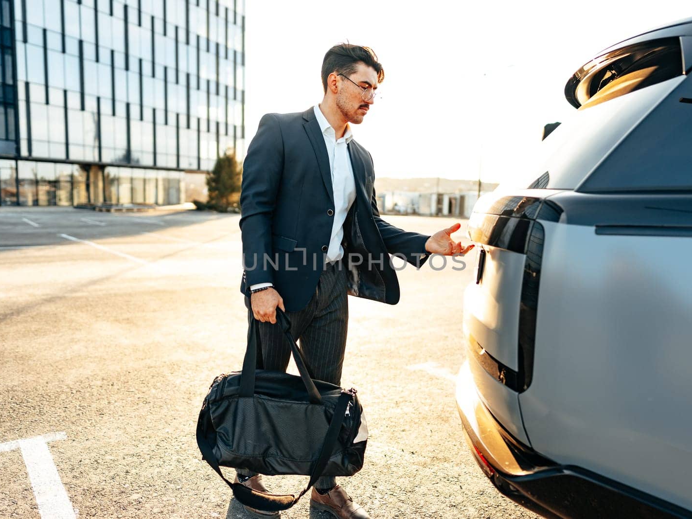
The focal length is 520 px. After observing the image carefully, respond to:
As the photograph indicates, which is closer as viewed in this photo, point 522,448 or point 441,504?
point 522,448

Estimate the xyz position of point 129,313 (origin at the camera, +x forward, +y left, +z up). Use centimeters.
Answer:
(596, 248, -62)

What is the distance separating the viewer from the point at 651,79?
62.7 inches

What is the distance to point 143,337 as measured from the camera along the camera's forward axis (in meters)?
4.99

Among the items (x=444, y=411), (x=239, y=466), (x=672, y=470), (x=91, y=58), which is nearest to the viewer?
(x=672, y=470)

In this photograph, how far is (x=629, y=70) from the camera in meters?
1.75

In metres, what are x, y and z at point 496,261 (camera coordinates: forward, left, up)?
(1.71, -0.50, -0.01)

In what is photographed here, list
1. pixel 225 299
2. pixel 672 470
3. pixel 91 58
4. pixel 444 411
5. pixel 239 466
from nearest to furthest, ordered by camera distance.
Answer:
1. pixel 672 470
2. pixel 239 466
3. pixel 444 411
4. pixel 225 299
5. pixel 91 58

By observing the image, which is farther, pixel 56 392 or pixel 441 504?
pixel 56 392

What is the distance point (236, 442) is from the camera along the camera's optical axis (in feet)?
6.75

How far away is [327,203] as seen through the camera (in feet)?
7.42

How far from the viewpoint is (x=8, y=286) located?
7.33 meters

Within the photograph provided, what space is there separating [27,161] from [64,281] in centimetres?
3225

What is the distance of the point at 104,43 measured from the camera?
3705 centimetres

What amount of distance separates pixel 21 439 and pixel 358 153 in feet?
7.91

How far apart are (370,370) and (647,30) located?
307cm

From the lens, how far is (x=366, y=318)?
6064 millimetres

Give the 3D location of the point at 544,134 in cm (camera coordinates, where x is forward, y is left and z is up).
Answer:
(237, -91, 57)

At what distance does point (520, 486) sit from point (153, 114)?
43.9 m

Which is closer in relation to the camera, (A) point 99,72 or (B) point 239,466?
(B) point 239,466

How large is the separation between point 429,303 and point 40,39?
122 feet

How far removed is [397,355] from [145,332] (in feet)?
8.27

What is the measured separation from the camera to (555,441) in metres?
1.47
